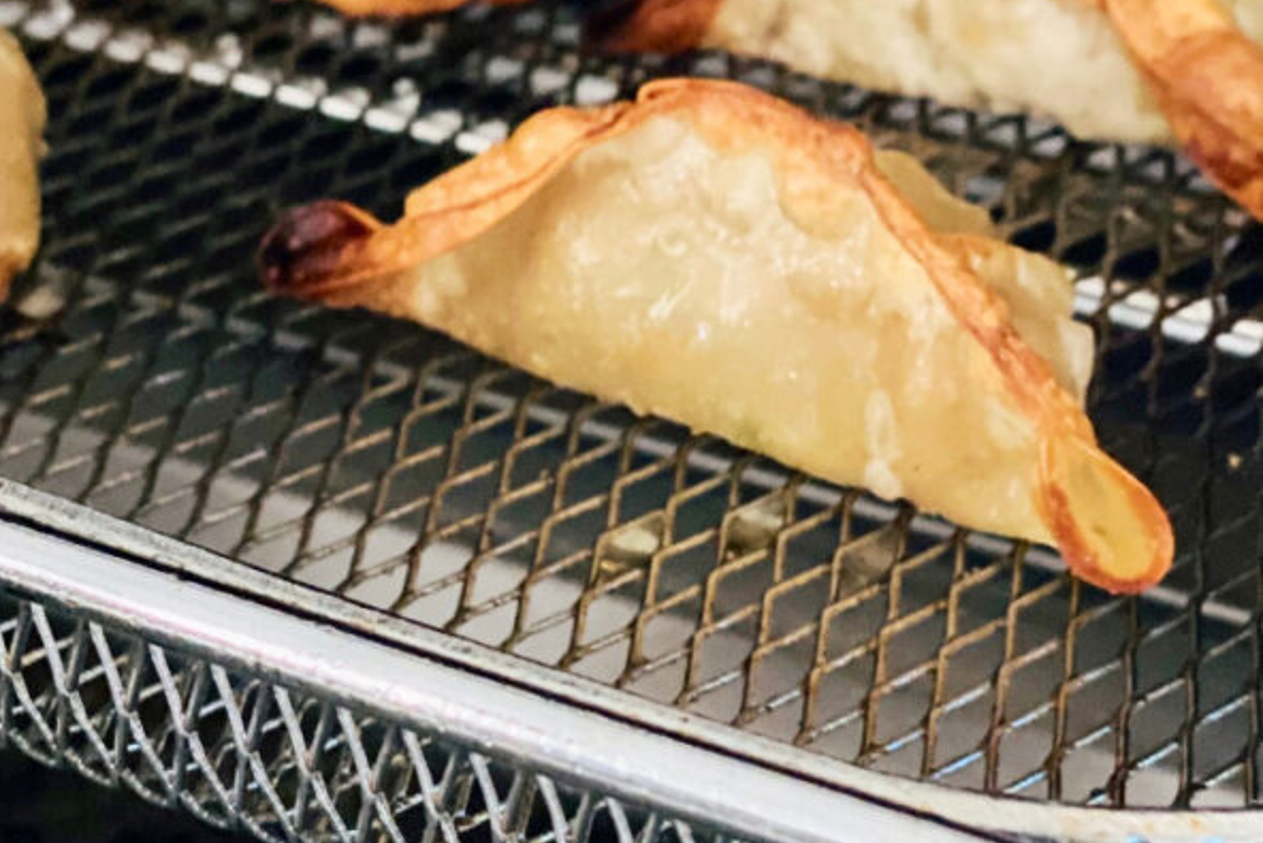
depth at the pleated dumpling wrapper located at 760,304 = 27.3 cm.
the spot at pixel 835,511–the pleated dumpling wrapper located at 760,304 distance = 2.2 cm.
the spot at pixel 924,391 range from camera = 26.7 cm.
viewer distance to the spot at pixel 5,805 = 26.7 cm.
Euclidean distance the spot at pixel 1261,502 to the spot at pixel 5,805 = 11.5 cm.
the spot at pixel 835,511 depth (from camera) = 26.4 cm.
